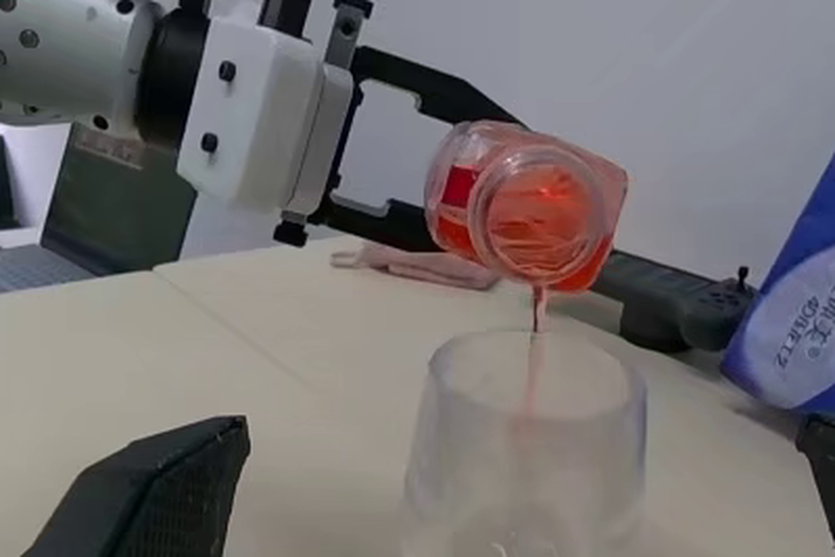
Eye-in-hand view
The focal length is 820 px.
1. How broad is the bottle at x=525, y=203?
About 5 centimetres.
